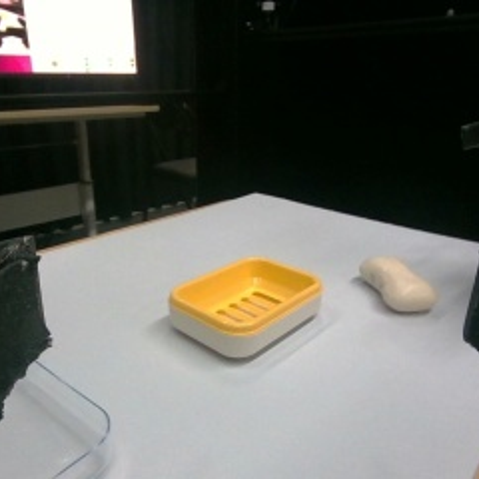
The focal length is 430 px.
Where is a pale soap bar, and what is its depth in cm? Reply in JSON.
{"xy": [398, 286], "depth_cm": 41.4}
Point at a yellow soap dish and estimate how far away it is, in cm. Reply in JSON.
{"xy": [246, 304], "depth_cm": 41.4}
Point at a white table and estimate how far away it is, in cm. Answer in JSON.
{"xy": [350, 400], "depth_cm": 30.2}
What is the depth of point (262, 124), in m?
1.208
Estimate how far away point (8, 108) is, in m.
1.218
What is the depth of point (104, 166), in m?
2.113
